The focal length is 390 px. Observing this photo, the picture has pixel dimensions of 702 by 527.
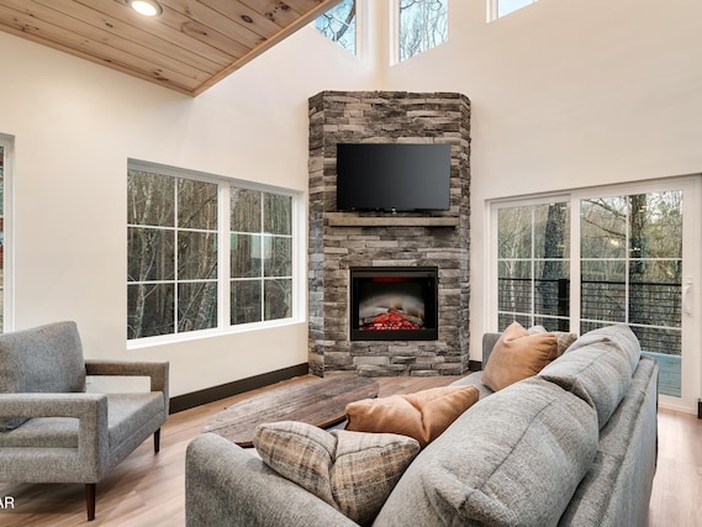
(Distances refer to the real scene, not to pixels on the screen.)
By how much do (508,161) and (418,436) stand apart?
3587mm

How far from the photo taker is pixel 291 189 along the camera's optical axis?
4060 millimetres

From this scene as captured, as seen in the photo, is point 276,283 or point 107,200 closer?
point 107,200

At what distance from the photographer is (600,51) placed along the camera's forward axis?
3.45 metres

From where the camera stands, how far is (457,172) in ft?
13.4

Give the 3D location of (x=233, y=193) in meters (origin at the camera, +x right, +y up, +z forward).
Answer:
(-1.12, 0.67, 3.69)

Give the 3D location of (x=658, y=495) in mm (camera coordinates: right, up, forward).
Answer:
(1640, -1238, 2049)

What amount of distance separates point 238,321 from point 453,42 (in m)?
3.86

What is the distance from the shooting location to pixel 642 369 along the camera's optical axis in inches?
67.9

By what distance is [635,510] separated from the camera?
1.12 m

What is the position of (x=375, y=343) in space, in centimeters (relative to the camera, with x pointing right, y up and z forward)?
(26, -84, 406)

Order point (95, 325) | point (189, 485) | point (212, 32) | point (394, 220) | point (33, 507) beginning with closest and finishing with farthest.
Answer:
point (189, 485) < point (33, 507) < point (212, 32) < point (95, 325) < point (394, 220)

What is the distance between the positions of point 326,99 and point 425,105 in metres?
1.04

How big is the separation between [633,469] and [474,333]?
3.28 m

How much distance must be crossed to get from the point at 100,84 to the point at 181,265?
1.45 metres

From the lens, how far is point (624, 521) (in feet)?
3.07

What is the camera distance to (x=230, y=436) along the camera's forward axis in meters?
1.74

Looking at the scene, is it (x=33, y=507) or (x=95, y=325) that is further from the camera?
(x=95, y=325)

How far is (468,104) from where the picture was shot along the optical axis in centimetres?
419

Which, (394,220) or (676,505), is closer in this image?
(676,505)

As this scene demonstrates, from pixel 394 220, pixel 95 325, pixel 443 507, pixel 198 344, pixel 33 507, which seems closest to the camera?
pixel 443 507

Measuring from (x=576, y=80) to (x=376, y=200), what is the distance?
2.15 metres

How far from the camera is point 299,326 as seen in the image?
4.11 m
